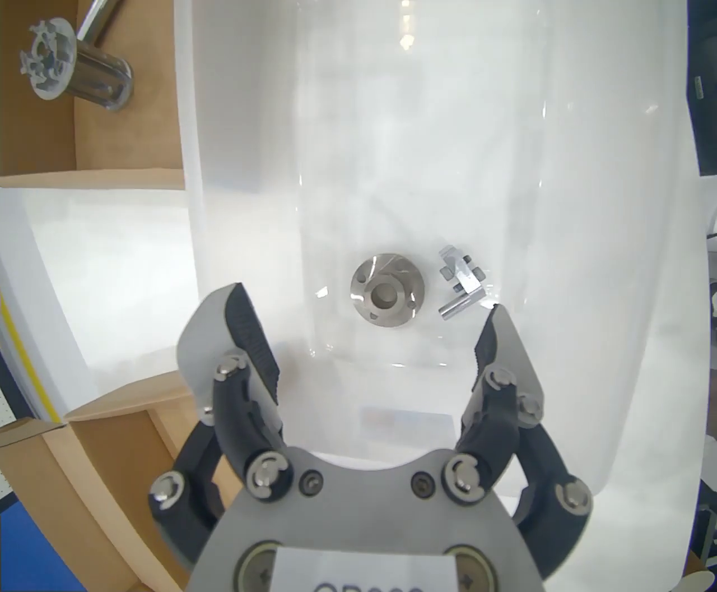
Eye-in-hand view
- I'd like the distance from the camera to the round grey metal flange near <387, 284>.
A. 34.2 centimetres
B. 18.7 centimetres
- B
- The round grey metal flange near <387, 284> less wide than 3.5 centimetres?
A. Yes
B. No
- B
